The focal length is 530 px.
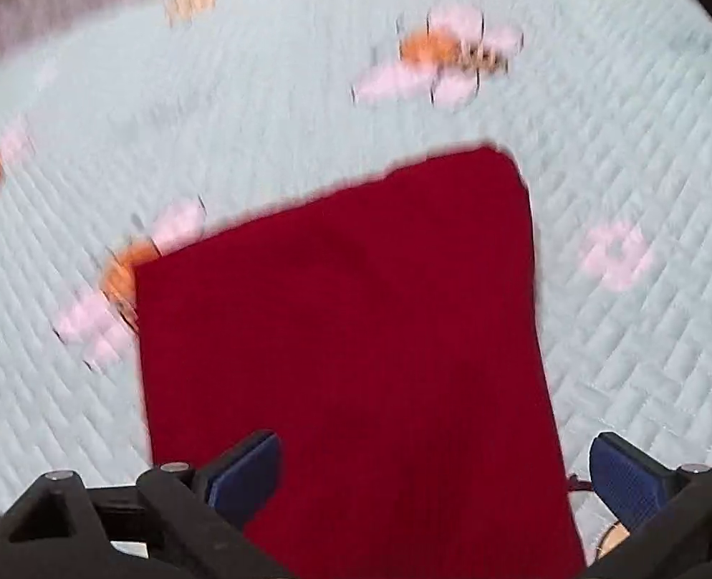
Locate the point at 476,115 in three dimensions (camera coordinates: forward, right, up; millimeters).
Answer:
(360, 83, 124)

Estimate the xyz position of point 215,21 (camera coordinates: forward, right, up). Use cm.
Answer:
(56.0, -17.4, 31.1)

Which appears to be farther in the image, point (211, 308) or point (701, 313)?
point (211, 308)

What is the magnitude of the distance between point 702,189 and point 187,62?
0.487 metres

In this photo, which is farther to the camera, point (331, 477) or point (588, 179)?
point (588, 179)

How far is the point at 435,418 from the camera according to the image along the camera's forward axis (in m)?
0.239

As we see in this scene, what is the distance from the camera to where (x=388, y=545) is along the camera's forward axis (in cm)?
21.1

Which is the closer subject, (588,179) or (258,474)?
(258,474)

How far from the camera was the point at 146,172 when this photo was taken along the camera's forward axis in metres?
0.404

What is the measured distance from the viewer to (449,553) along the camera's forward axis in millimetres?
203

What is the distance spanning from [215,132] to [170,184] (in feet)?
0.199

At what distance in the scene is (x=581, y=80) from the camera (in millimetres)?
363

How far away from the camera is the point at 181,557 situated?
7.2 centimetres

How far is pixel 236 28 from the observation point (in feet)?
1.753

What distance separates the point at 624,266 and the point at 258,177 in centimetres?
24.6

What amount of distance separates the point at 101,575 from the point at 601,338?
9.64 inches

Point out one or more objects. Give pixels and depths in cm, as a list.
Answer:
- red garment (352,346): 27.2 cm

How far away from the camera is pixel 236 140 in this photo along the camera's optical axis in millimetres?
400
